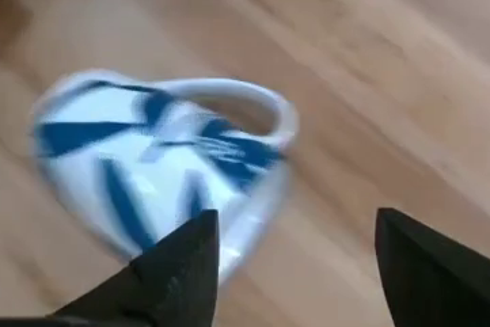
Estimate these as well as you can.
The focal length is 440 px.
<question>Tool tip moves 13 cm along its heading. Still short of the mug afterwards?</question>
<answer>no</answer>
<question>Does the hand's line of travel pass the mug at a distance of 4 cm or less?</question>
<answer>no</answer>
